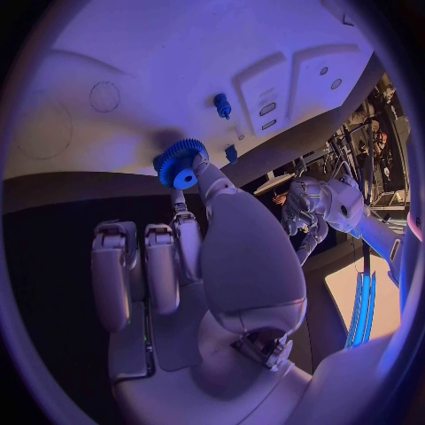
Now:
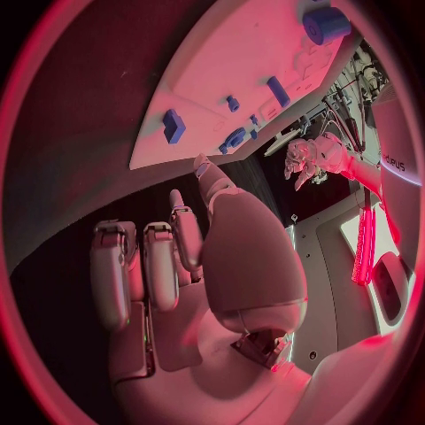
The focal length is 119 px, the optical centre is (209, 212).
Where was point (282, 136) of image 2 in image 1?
[274, 178]
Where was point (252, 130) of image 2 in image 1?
[229, 147]
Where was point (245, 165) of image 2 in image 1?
hidden
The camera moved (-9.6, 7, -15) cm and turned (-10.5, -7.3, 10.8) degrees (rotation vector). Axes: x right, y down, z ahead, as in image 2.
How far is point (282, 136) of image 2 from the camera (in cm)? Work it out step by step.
Same point in image 1: (274, 178)
Lens distortion: too large to triangulate
Estimated depth ≈ 134.2 cm
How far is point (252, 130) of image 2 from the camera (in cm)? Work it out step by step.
Same point in image 1: (229, 147)
Lens distortion: too large to triangulate
Estimated depth ≈ 32.1 cm
